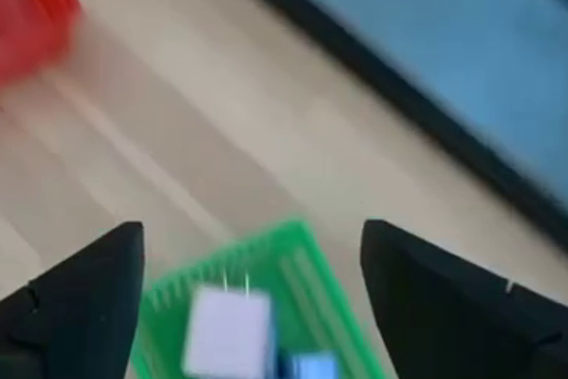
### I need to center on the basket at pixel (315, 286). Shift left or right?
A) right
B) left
A

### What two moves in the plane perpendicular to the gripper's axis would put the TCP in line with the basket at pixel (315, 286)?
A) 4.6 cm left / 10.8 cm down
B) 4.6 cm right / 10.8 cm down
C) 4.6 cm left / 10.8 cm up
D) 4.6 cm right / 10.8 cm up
B

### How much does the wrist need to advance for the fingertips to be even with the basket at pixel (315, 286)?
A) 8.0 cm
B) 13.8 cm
B

